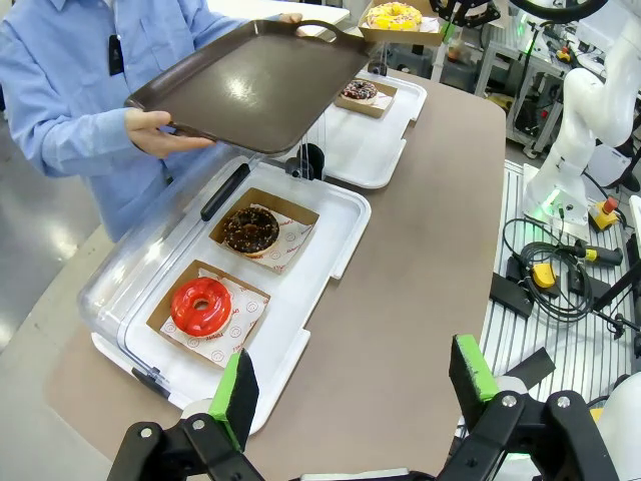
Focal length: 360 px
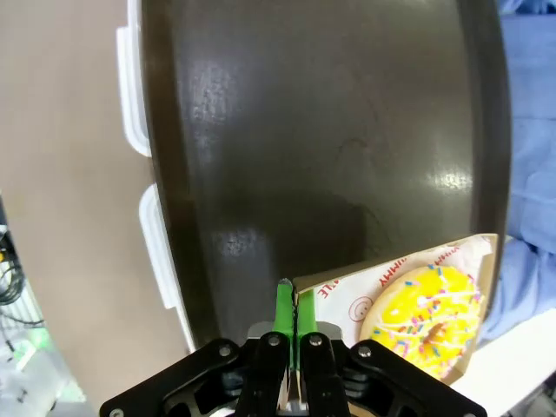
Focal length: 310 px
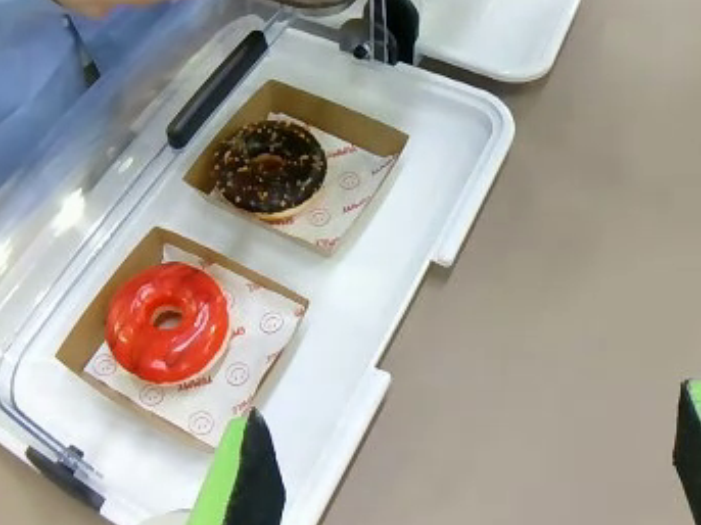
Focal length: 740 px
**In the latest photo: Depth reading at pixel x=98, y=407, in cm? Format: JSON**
{"result_cm": 51.4}

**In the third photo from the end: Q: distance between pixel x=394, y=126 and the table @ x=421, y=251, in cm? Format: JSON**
{"result_cm": 35.6}

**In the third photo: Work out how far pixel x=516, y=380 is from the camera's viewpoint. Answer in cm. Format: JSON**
{"result_cm": 52.6}

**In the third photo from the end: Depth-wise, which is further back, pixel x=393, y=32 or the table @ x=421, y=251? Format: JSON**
{"result": "table @ x=421, y=251"}

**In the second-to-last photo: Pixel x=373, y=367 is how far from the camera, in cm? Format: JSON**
{"result_cm": 8.7}

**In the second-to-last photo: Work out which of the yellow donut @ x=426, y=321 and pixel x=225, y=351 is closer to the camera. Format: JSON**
{"result": "pixel x=225, y=351"}

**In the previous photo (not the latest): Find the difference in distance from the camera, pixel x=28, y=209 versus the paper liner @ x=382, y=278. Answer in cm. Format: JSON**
{"result_cm": 20.2}

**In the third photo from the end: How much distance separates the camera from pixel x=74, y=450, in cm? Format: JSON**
{"result_cm": 103.9}

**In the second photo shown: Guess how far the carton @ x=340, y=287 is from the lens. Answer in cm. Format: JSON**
{"result_cm": 15.2}

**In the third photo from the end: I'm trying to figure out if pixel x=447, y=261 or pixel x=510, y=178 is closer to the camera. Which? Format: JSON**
{"result": "pixel x=447, y=261"}

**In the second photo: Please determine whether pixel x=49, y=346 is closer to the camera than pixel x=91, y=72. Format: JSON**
{"result": false}

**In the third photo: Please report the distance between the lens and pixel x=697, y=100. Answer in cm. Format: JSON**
{"result_cm": 66.6}

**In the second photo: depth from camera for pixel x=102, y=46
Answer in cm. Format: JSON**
{"result_cm": 33.3}

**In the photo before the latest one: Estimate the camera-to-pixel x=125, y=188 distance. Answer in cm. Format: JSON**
{"result_cm": 39.1}

